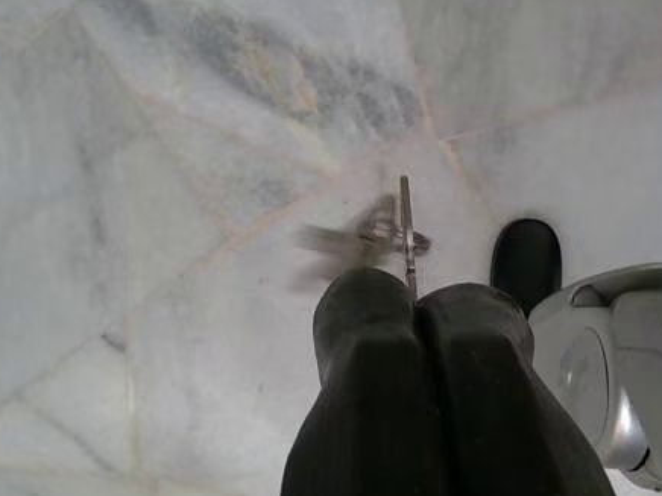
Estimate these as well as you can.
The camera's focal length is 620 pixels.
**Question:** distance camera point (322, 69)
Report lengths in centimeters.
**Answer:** Looks like 66.1 cm.

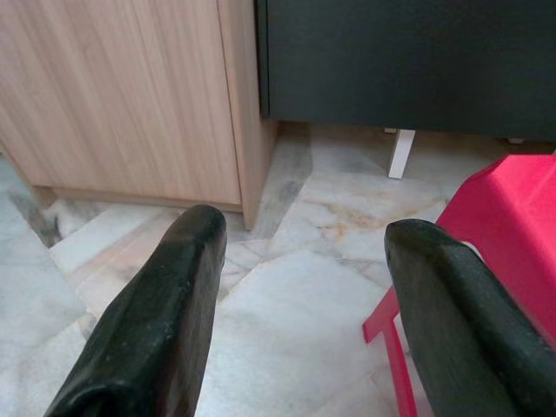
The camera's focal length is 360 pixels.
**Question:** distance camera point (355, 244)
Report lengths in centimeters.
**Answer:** Looks like 84.9 cm.

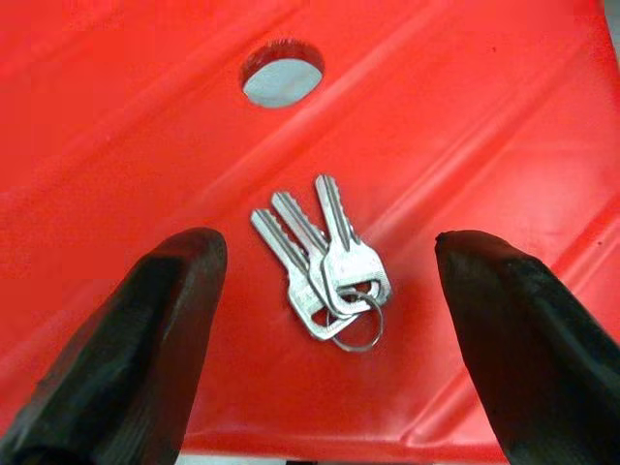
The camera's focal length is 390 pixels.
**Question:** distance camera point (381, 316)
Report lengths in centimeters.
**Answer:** Looks like 10.8 cm.

